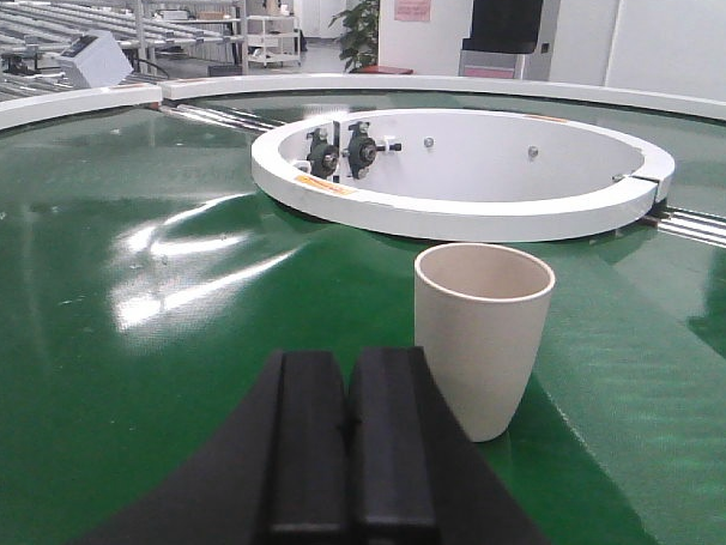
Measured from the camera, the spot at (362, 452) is 90 mm away.
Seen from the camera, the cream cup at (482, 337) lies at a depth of 313 mm.
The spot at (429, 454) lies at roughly 91 mm from the camera.
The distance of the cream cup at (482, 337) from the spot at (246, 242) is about 354 mm.
